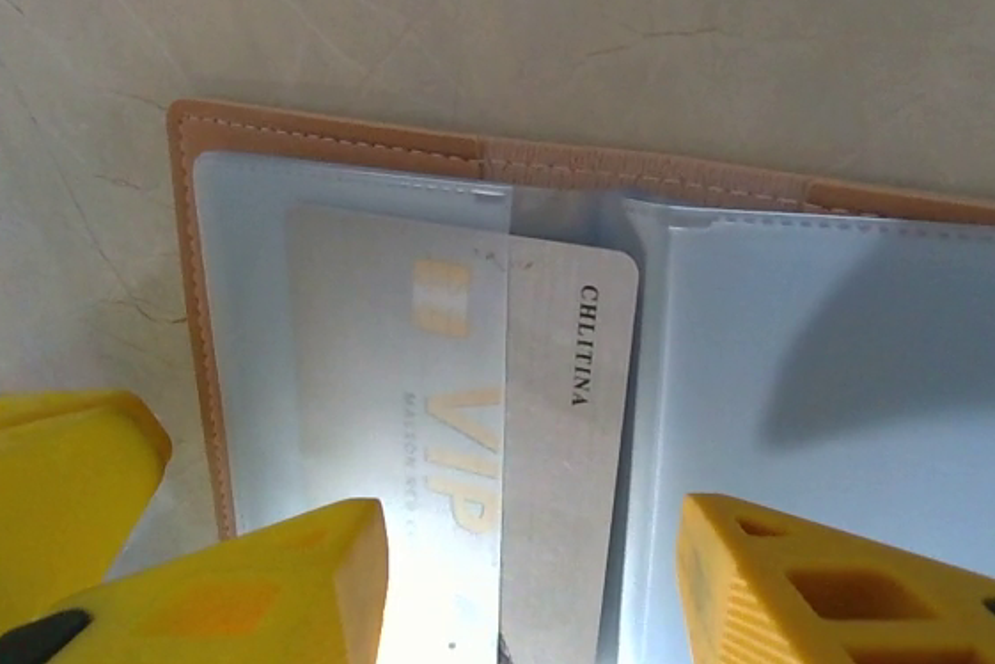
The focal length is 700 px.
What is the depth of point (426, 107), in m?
0.103
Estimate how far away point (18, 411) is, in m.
0.120
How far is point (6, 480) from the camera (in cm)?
9.8
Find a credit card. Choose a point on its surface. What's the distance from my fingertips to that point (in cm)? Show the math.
Where the fingertips would meet: pixel (529, 535), depth ≈ 9.3 cm
Credit card: pixel (545, 432), depth ≈ 10.1 cm
Ahead = object depth − fingertip depth = 10.1 − 9.3 = 0.8 cm
Right of the fingertips ≈ 0.2 cm
Down from the fingertips ≈ -1.2 cm
Distance = √(ahead² + right² + down²) = √(0.8² + 0.2² + (-1.2)²) = 1.5 cm
